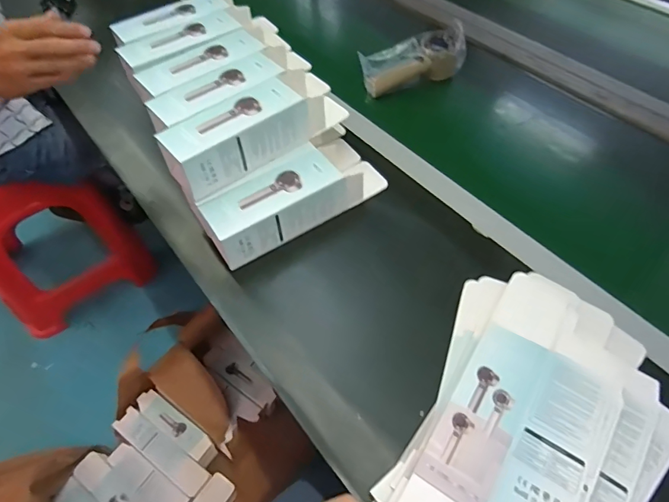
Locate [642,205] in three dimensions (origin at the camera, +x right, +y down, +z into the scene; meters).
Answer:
(0.424, -0.062, 0.600)

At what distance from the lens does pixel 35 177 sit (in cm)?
94.1

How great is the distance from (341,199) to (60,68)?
0.360 m

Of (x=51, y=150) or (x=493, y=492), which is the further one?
(x=51, y=150)

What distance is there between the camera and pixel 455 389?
15.38 inches

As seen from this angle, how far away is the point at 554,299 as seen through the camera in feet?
1.439

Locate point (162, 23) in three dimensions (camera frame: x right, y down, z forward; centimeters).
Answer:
(-23.8, -31.4, 59.3)

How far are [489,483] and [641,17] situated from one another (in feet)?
3.635

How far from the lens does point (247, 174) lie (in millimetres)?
507

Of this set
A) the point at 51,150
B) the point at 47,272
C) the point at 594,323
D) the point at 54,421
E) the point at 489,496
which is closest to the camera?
the point at 489,496

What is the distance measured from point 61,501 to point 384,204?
3.117ft

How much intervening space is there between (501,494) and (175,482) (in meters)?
0.851

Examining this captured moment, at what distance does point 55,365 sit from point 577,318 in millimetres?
1387

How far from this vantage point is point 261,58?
0.551m

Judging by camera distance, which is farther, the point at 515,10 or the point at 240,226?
the point at 515,10

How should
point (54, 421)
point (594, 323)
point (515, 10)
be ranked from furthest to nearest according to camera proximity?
point (54, 421), point (515, 10), point (594, 323)

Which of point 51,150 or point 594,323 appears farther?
point 51,150

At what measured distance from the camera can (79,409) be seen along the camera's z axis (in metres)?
1.303

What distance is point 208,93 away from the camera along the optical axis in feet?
1.649

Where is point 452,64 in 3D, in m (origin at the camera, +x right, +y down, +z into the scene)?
(0.189, -0.299, 0.694)

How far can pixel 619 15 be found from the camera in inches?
39.12

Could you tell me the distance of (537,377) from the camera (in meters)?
0.394

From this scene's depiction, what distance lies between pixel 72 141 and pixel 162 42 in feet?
1.668
